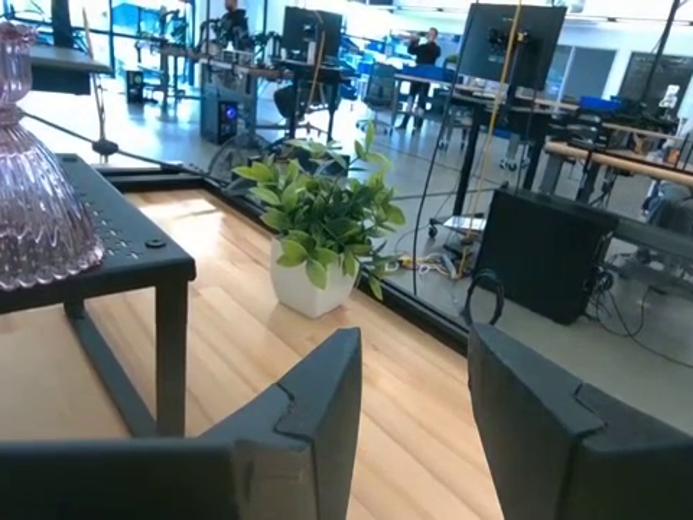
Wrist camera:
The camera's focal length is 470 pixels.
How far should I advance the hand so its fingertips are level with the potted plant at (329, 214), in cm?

Approximately 30.7 cm.

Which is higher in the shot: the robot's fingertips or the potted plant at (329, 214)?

In the shot, the potted plant at (329, 214) appears higher than the robot's fingertips.

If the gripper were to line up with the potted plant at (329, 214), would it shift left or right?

Left, that's it.

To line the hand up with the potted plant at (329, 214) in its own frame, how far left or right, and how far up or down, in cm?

Shift 5.2 cm to the left and 4.9 cm down.

